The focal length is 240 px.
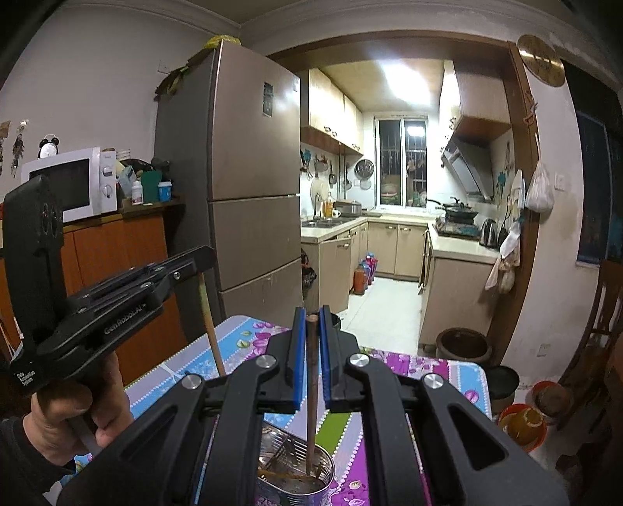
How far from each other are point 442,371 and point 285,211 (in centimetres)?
96.1

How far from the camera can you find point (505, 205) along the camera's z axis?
123.7cm

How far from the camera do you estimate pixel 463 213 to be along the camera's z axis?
1728 millimetres

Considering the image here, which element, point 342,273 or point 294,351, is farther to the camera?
point 342,273

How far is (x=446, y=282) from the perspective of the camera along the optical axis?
4.490 ft

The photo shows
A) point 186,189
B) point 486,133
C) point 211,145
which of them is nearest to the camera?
point 211,145

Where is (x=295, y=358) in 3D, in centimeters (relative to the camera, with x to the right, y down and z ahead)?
(-0.6, 3.7, 8.3)

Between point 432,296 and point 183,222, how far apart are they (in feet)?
4.973

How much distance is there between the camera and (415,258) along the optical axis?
281.4 centimetres

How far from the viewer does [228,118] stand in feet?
2.481

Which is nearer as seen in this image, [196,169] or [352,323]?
[196,169]

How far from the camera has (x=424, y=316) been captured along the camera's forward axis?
153.4 cm

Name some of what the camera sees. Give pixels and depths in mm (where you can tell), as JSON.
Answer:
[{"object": "perforated steel utensil holder", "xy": [295, 471]}, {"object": "orange cabinet", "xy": [120, 250], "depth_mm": 685}, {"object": "darker chopstick", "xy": [309, 392]}, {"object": "fridge", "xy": [250, 187], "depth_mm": 930}, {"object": "brown crock", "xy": [464, 345], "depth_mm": 1278}, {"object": "microwave", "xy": [74, 183]}]

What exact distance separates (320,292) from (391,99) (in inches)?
98.80

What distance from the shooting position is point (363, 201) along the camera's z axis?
3348 millimetres

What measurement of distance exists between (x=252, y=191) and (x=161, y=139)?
643 millimetres

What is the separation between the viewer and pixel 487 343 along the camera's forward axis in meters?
1.114

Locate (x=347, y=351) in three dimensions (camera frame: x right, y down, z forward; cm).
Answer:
(1.4, 3.7, 8.8)
